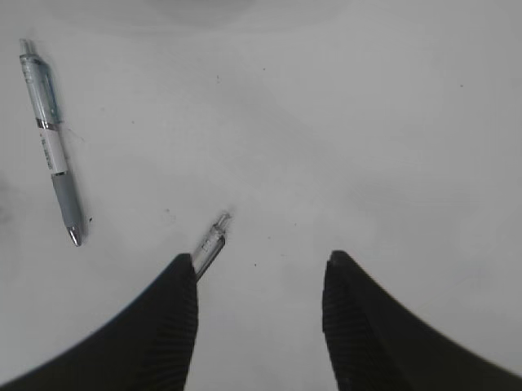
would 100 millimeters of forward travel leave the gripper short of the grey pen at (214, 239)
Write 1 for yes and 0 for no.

1

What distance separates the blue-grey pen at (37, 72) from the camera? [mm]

approximately 279 millimeters

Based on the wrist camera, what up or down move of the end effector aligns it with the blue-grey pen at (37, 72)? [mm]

25 millimeters up

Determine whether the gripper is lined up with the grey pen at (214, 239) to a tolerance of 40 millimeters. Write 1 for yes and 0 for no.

0

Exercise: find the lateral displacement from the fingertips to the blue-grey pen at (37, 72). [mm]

149 millimeters to the left

